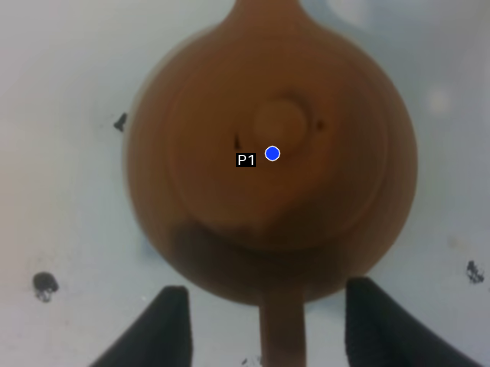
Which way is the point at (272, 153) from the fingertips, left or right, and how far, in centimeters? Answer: Right by 0.6 cm.
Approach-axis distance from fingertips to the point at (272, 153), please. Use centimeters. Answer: Around 6.1 cm.
